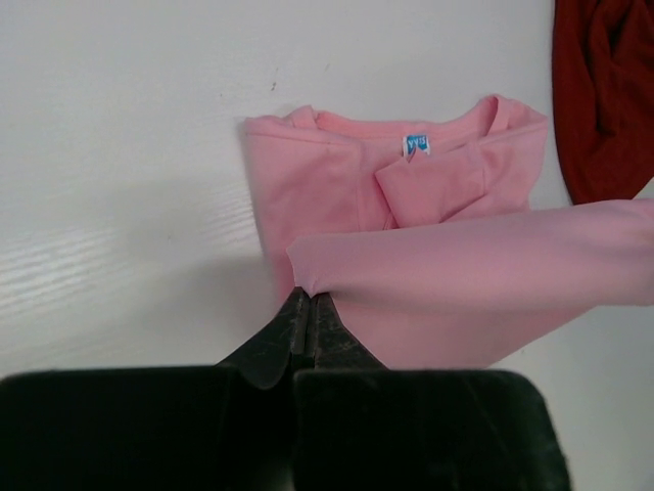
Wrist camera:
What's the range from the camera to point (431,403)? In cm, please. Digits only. 3.2
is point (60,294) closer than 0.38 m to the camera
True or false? True.
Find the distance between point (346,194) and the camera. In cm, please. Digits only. 28.5
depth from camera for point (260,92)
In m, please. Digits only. 0.263
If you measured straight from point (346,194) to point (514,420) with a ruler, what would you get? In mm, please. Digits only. 259
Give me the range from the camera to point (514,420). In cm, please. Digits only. 3.1
